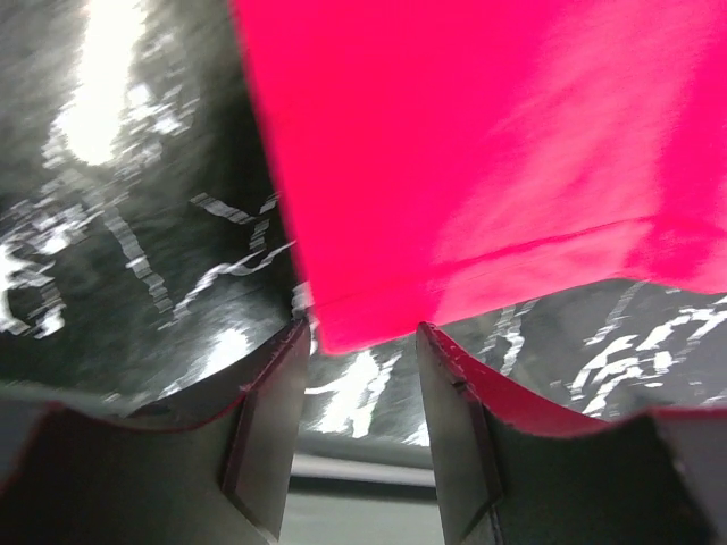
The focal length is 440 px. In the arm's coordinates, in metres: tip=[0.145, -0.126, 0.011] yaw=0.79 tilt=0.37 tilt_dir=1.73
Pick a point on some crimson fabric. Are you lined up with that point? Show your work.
Crimson fabric: pixel (478, 156)
Spot straight below the gripper: (357, 328)
Error right in the image: about 0.035 m
Error up in the image: about 0.057 m
Image right, in the arm's axes = (cos(yaw), sin(yaw)) = (cos(0.79), sin(0.79)) = (0.704, 0.710)
Image up, in the arm's axes = (-sin(yaw), cos(yaw)) = (-0.710, 0.704)
Move = error right * image right + error up * image up = 0.035 * (0.704, 0.710) + 0.057 * (-0.710, 0.704) = (-0.016, 0.065) m
Goal = tip + move = (0.145, -0.126) + (-0.016, 0.065) = (0.129, -0.061) m
Length of the move = sqrt((-0.016)^2 + 0.065^2) = 0.067 m
Lined up (within 0.02 m)? 0.067 >= 0.02, so no
